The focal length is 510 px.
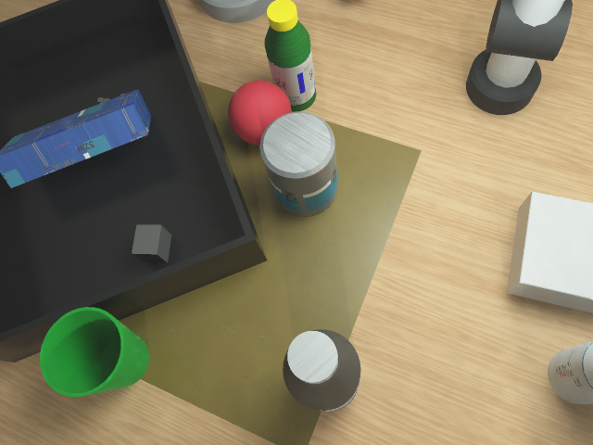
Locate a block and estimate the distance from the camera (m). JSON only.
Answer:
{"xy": [151, 244], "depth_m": 0.551}

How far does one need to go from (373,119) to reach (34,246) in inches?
17.11

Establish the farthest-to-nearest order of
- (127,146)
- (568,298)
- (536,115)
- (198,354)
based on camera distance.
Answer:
(127,146)
(536,115)
(198,354)
(568,298)

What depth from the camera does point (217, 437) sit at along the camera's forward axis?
1.672 feet

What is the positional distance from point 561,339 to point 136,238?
0.46 meters

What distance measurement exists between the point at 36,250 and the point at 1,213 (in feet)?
0.24

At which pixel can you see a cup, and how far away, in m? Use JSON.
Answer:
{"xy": [92, 353], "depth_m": 0.532}

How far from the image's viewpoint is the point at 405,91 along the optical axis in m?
0.63

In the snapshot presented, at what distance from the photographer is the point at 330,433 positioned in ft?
1.64

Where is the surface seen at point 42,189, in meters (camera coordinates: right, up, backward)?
(-0.316, 0.041, -0.629)

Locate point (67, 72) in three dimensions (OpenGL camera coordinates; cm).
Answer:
(-31.2, 20.4, -69.0)

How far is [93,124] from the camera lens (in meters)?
0.56

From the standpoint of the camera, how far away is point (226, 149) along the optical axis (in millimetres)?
625

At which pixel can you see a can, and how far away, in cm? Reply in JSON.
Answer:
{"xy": [301, 162], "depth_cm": 48.4}

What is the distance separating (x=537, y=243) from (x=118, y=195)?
47.2 cm

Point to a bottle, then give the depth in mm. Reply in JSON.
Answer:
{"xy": [318, 366], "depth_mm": 300}

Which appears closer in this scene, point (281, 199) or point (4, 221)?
point (281, 199)

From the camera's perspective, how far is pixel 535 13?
477 millimetres

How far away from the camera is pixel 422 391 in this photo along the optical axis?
1.655ft

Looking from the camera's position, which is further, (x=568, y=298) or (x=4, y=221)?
(x=4, y=221)

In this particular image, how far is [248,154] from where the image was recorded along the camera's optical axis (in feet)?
2.03
